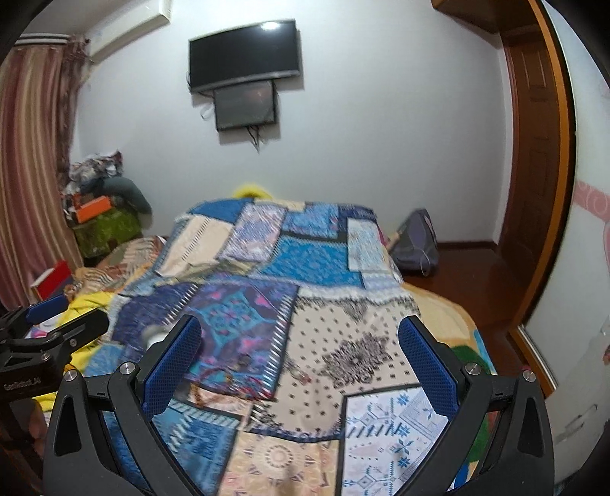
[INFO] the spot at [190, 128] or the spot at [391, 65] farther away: The spot at [190, 128].
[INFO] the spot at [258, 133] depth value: 1.38 m.
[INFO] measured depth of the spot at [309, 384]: 0.28 m.
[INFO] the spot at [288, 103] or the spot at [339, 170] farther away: The spot at [339, 170].
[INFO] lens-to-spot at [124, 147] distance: 1.38 m.
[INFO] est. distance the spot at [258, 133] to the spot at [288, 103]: 0.28 m.
